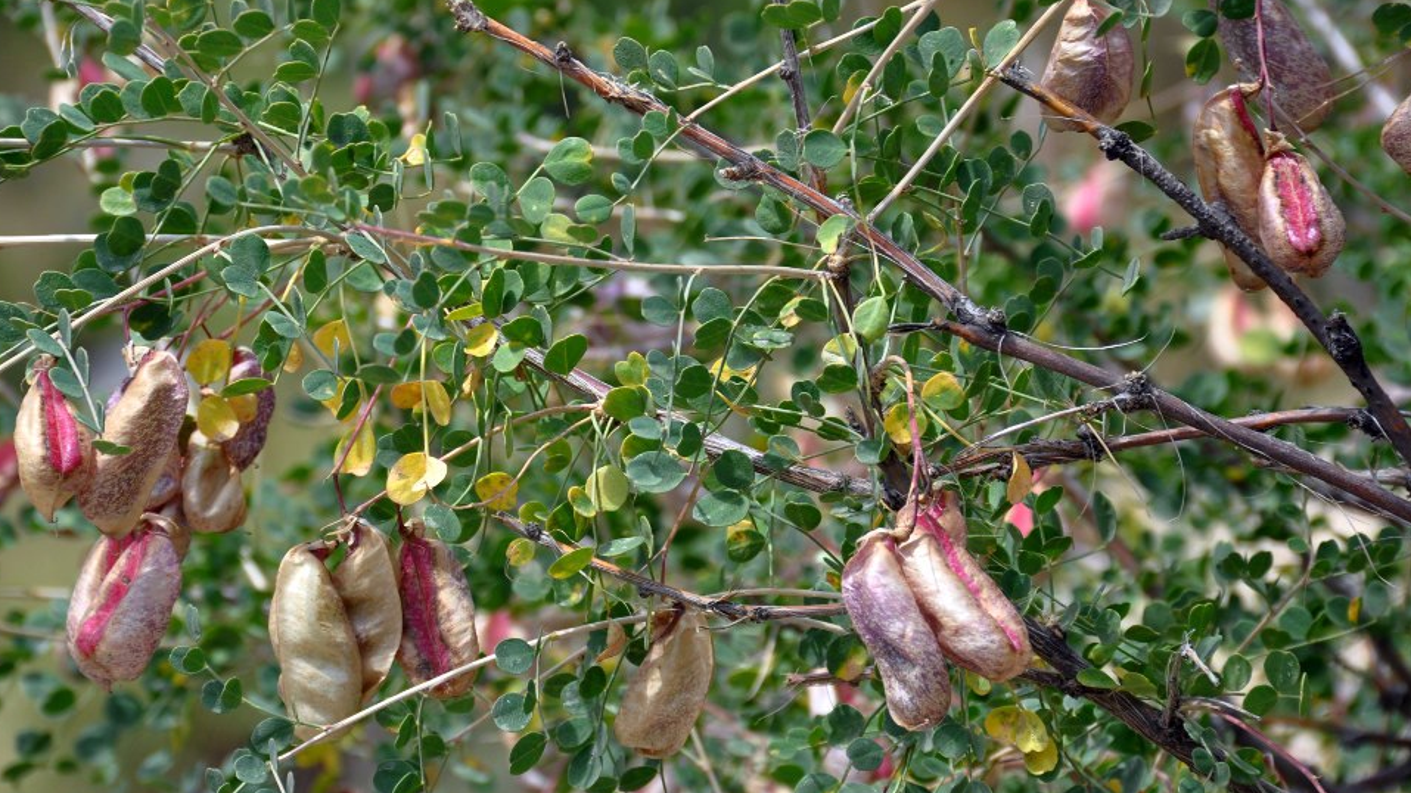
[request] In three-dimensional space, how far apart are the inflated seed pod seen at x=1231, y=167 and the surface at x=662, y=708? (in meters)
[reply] 0.207 metres
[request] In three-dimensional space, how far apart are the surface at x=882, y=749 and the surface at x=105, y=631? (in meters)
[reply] 0.213 metres
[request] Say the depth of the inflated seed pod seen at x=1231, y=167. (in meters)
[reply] 0.535 metres
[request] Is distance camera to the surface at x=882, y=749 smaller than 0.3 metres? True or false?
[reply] false
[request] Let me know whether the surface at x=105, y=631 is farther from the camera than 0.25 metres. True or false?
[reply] true
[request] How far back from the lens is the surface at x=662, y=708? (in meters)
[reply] 0.512 metres
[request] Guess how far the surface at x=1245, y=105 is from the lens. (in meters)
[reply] 0.537 metres
